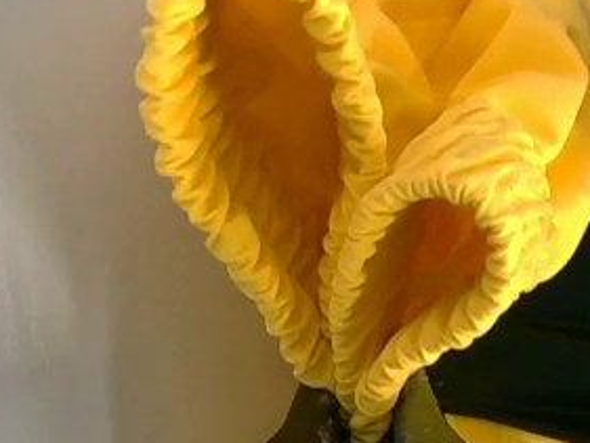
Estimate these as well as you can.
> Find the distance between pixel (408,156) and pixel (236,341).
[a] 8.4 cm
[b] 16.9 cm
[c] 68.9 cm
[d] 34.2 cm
[a]
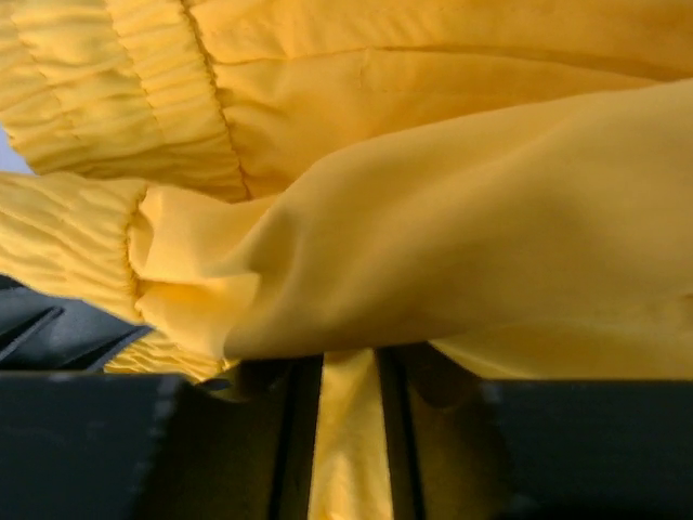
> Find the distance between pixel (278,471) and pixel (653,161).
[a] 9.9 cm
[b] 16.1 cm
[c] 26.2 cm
[a]
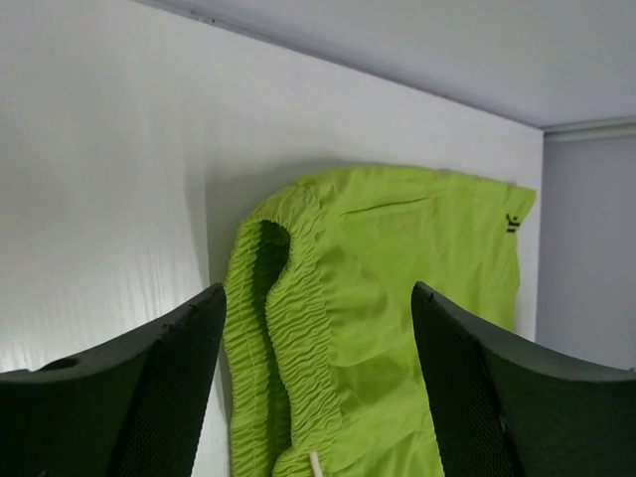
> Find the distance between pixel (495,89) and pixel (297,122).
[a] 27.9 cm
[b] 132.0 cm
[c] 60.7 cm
[a]
